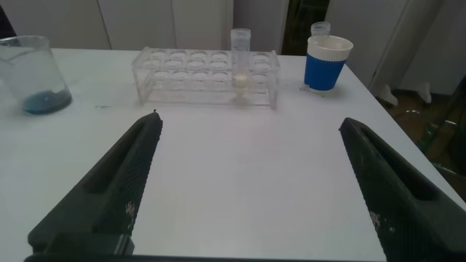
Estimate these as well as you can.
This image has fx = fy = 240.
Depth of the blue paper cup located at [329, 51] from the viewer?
The depth is 39.4cm.
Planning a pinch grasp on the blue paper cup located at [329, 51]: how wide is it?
It's about 6.1cm across.
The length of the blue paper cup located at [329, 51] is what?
It's 10.2cm long.
